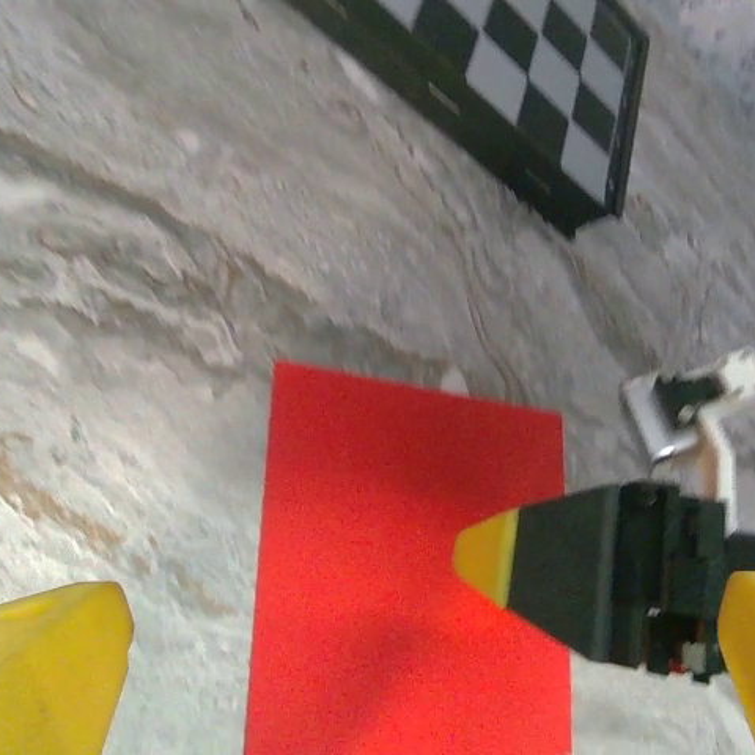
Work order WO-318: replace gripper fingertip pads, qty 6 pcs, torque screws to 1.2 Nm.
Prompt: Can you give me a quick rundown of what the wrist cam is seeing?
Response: The camera looks down at a grey, marbled surface with a red rectangle lying on it and part of a black-and-white checkered board at the top. A black gripper part with a yellow tip reaches in over the red area from the right. Yellow fingertips also show at the lower left and right edges.

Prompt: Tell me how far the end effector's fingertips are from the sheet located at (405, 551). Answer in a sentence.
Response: The gap is 21.9 cm.

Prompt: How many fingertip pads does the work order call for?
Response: The work order calls for 6 pcs.

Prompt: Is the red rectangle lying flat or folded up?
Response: Lying flat

